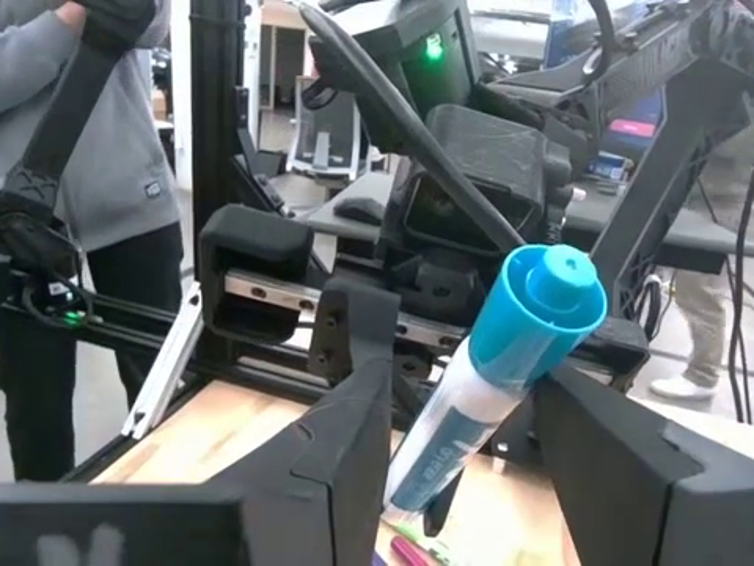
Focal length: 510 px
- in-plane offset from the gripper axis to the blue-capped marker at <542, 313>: right: 10 millimetres, up: 23 millimetres
